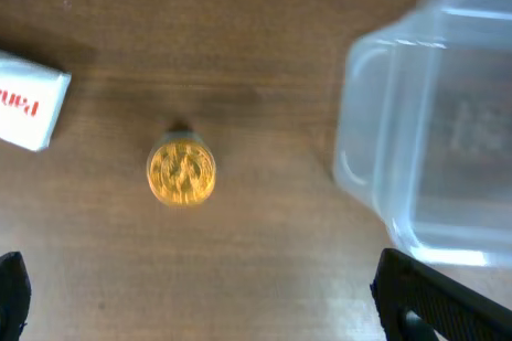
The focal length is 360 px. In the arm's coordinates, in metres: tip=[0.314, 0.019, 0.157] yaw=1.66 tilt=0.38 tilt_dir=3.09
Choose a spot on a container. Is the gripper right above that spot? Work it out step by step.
Container: pixel (452, 132)
Where the gripper would land: (193, 186)
Error right in the image ≈ 0.196 m
Error up in the image ≈ 0.029 m
Image right, in the arm's axes = (cos(yaw), sin(yaw)) = (cos(1.66), sin(1.66)) = (-0.089, 0.996)
Image up, in the arm's axes = (-sin(yaw), cos(yaw)) = (-0.996, -0.089)
Move = error right * image right + error up * image up = 0.196 * (-0.089, 0.996) + 0.029 * (-0.996, -0.089) = (-0.046, 0.193) m
New position = tip + move = (0.314, 0.019) + (-0.046, 0.193) = (0.268, 0.212) m
Length of the move = sqrt((-0.046)^2 + 0.193^2) = 0.198 m
Lined up (within 0.02 m)? 0.198 >= 0.02, so no
